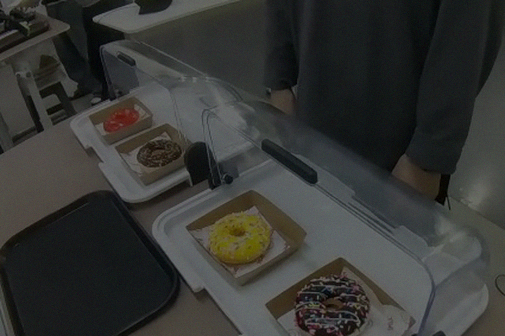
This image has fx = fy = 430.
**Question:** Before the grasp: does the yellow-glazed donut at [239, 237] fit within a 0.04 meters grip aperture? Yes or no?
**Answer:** No.

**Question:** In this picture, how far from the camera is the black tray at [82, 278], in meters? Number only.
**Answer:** 0.636

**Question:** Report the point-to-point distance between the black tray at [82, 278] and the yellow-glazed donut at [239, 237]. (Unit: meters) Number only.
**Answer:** 0.267

